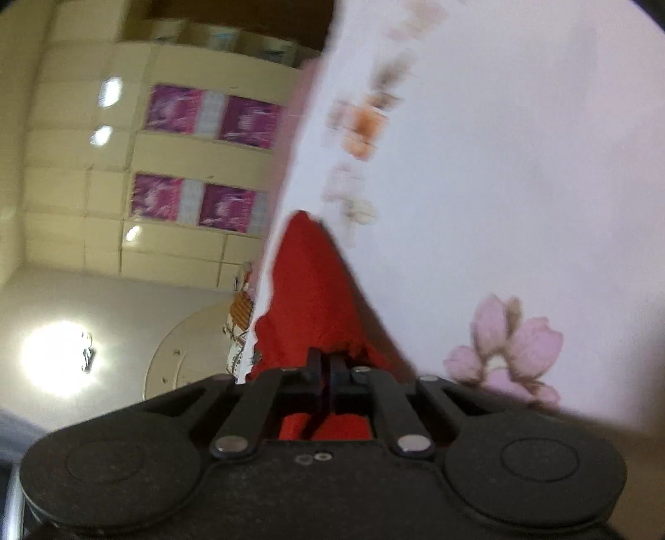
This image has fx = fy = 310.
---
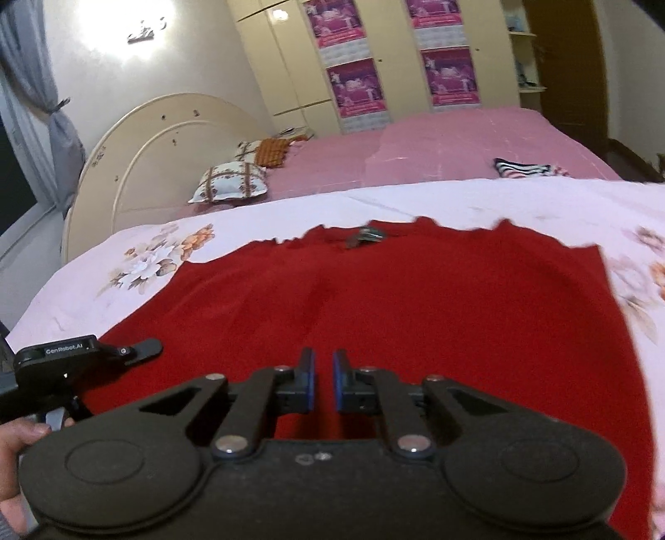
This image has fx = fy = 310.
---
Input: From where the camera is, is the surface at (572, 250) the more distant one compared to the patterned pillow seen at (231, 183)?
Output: No.
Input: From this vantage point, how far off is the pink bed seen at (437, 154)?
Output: Roughly 103.9 centimetres.
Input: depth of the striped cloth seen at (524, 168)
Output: Roughly 78.9 centimetres.
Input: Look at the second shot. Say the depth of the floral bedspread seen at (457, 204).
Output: Roughly 31.8 centimetres.
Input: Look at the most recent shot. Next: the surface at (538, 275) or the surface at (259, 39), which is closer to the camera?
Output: The surface at (538, 275).
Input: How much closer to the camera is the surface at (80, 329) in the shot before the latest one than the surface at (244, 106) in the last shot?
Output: 31.0 centimetres.
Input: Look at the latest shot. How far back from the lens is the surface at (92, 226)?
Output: Roughly 101.3 centimetres.
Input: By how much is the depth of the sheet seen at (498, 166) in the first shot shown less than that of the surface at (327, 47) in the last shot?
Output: 175.2 centimetres.
